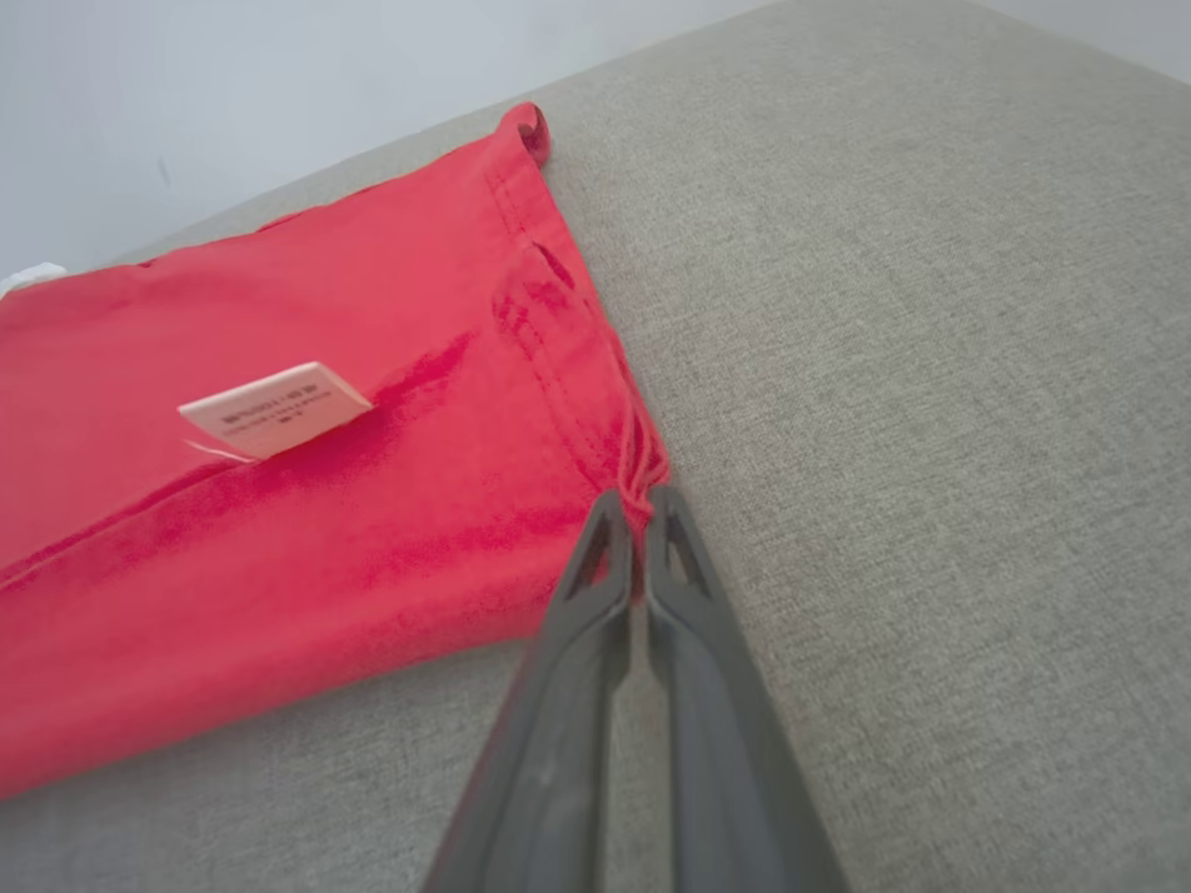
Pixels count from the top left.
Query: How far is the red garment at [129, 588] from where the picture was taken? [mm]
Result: Estimated at 134 millimetres.
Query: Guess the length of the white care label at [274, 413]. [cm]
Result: 3.3 centimetres, roughly.
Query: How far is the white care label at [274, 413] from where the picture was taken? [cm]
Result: Depth: 13.9 centimetres.
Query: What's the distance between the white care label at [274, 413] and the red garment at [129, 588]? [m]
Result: 0.050 metres or so.
